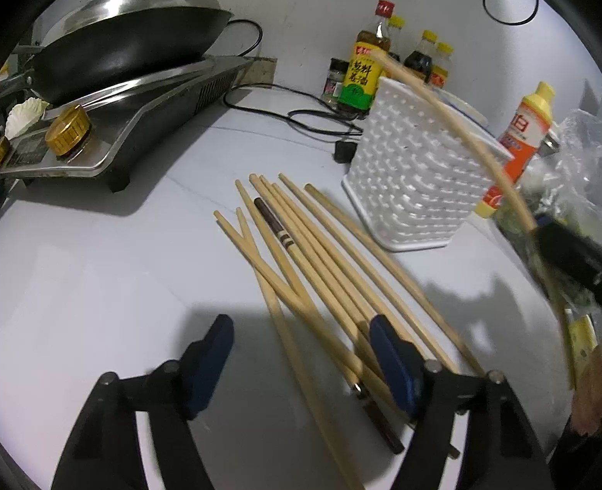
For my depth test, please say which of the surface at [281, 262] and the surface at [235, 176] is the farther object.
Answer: surface at [235, 176]
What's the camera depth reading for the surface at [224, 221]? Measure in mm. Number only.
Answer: 172
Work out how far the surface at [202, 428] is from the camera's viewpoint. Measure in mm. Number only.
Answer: 86
